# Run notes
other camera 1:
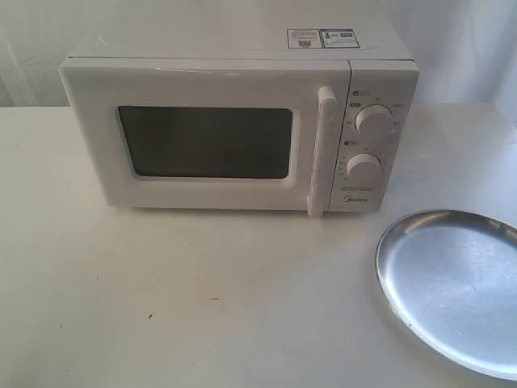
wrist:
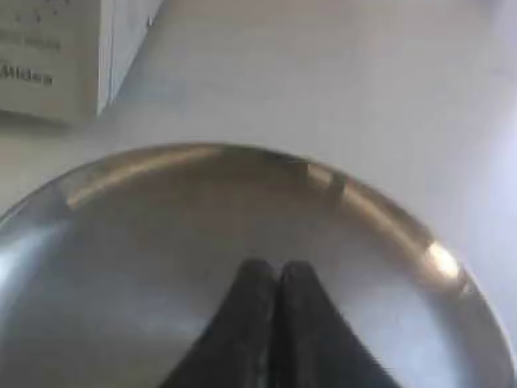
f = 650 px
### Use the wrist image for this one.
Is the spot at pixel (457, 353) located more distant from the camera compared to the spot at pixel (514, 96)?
no

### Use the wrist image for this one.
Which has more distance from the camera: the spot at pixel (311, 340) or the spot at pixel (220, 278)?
Looking at the spot at pixel (220, 278) and the spot at pixel (311, 340), the one further back is the spot at pixel (220, 278).

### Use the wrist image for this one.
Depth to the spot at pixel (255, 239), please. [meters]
The spot at pixel (255, 239) has a depth from the camera of 0.363 m.

